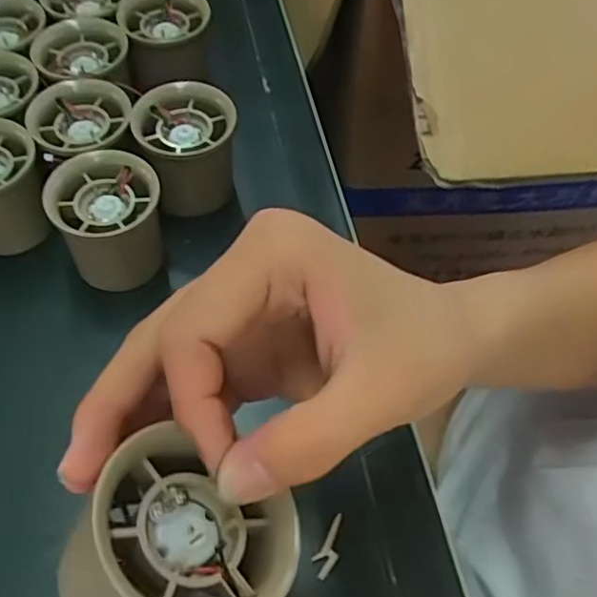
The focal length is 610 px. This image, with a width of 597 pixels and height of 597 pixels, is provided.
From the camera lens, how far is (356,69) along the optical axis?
43.1 centimetres

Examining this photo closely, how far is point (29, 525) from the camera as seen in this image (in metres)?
0.41

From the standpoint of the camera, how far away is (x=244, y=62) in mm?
433

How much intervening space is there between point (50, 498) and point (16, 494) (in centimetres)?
2.3

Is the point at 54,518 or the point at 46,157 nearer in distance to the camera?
the point at 46,157

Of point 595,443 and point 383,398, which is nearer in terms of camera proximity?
point 383,398

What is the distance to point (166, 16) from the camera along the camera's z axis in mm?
398

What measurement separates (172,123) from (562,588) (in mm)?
316

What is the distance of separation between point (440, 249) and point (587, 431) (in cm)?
28.6

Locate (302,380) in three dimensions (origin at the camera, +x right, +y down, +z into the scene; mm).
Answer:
(1, 28, 204)

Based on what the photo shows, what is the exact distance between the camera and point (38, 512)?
0.41 m

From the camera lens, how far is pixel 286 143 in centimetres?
39.9

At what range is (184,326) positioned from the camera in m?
0.16

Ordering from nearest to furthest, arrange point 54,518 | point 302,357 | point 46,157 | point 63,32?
point 302,357 < point 46,157 < point 63,32 < point 54,518

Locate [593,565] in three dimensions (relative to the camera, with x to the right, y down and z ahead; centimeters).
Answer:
(14.2, 12.9, 29.7)

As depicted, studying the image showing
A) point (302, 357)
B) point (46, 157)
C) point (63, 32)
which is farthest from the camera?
point (63, 32)

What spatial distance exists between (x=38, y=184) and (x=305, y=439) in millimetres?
240

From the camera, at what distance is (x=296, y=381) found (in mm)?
204

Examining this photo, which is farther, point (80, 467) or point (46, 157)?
point (46, 157)

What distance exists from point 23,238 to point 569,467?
323 mm

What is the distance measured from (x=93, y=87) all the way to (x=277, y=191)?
0.13 meters

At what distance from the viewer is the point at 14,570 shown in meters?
0.40

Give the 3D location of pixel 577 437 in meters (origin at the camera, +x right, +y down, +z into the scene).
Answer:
(0.153, 0.077, 0.345)
